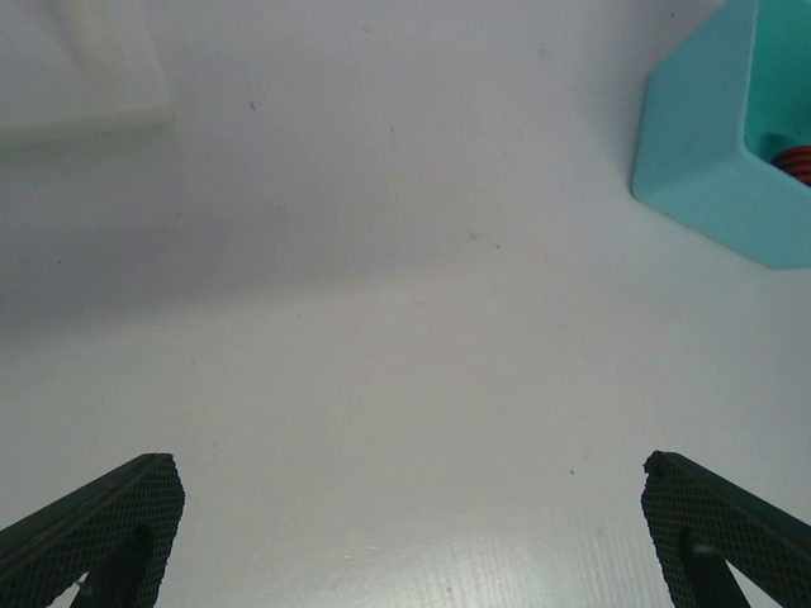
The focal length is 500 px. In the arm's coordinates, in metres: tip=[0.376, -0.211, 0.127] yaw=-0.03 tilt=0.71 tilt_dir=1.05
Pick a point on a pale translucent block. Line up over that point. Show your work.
Pale translucent block: pixel (76, 76)
Where the gripper would land: (300, 439)
Offset right in the picture ≈ -0.088 m
Offset up in the picture ≈ 0.132 m
Picture right, in the arm's axes = (cos(yaw), sin(yaw)) = (cos(-0.03), sin(-0.03)) = (1.000, -0.030)
Picture up, in the arm's axes = (-sin(yaw), cos(yaw)) = (0.030, 1.000)
Move = offset right × picture right + offset up × picture up = -0.088 × (1.000, -0.030) + 0.132 × (0.030, 1.000) = (-0.084, 0.135) m
Target = tip + move = (0.376, -0.211) + (-0.084, 0.135) = (0.292, -0.076) m
Distance to move = √((-0.084)² + 0.135²) = 0.159 m
Lined up to begin with (within 0.02 m)? 0.159 ≥ 0.02, so no
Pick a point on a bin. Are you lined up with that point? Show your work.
Bin: pixel (703, 139)
Where the gripper would land: (300, 439)
Offset right in the picture ≈ 0.184 m
Offset up in the picture ≈ 0.140 m
Picture right, in the arm's axes = (cos(yaw), sin(yaw)) = (cos(-0.03), sin(-0.03)) = (1.000, -0.030)
Picture up, in the arm's axes = (-sin(yaw), cos(yaw)) = (0.030, 1.000)
Move = offset right × picture right + offset up × picture up = 0.184 × (1.000, -0.030) + 0.140 × (0.030, 1.000) = (0.188, 0.134) m
Target = tip + move = (0.376, -0.211) + (0.188, 0.134) = (0.564, -0.077) m
Distance to move = √(0.188² + 0.134²) = 0.231 m
Lined up (within 0.02 m)? 0.231 ≥ 0.02, so no
